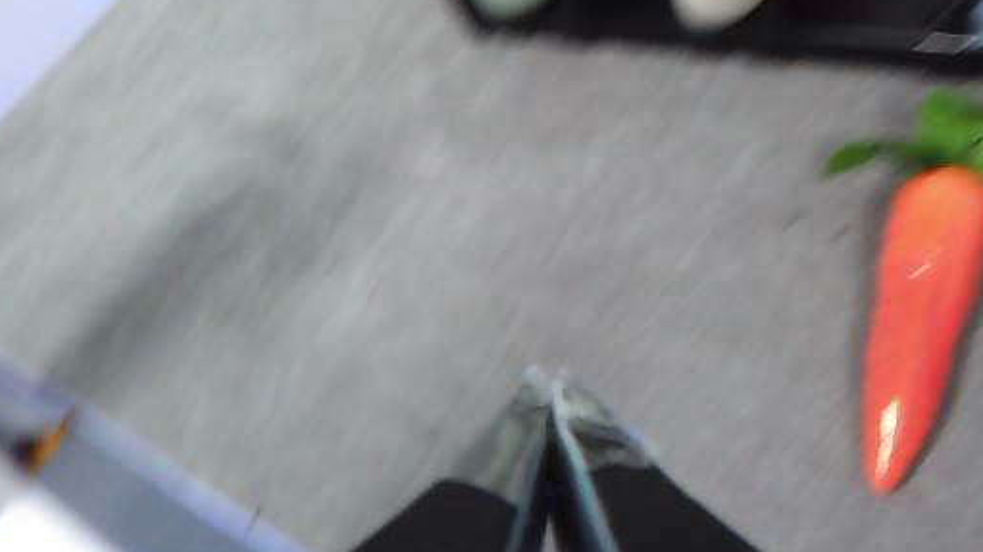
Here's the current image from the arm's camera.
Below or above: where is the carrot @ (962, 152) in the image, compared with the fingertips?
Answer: above
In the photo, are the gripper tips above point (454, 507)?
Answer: yes
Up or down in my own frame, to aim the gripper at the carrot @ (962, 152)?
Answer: down
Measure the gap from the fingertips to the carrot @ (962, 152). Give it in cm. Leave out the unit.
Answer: 31.9
